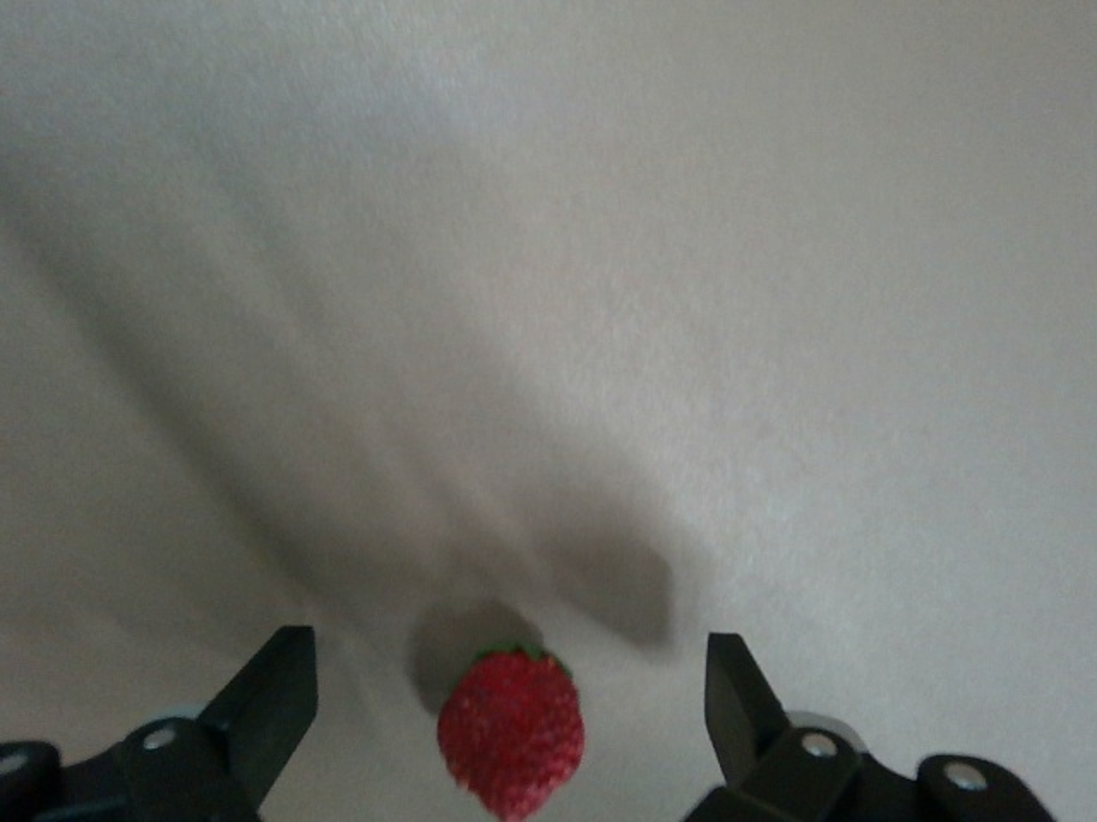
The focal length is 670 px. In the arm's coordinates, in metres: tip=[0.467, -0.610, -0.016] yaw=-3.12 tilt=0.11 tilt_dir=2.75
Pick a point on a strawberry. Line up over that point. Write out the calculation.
Strawberry: pixel (508, 720)
Going straight down, the gripper lands at: (512, 669)
Offset right in the image ≈ -0.002 m
Offset up in the image ≈ 0.002 m
Image right, in the arm's axes = (cos(yaw), sin(yaw)) = (cos(-3.12), sin(-3.12)) = (-1.000, -0.022)
Image up, in the arm's axes = (-sin(yaw), cos(yaw)) = (0.022, -1.000)
Move = offset right * image right + offset up * image up = -0.002 * (-1.000, -0.022) + 0.002 * (0.022, -1.000) = (0.002, -0.002) m
Goal = tip + move = (0.467, -0.610) + (0.002, -0.002) = (0.469, -0.612) m
Length of the move = sqrt(0.002^2 + (-0.002)^2) = 0.003 m
Lined up already (within 0.02 m)? 0.003 < 0.02, so yes
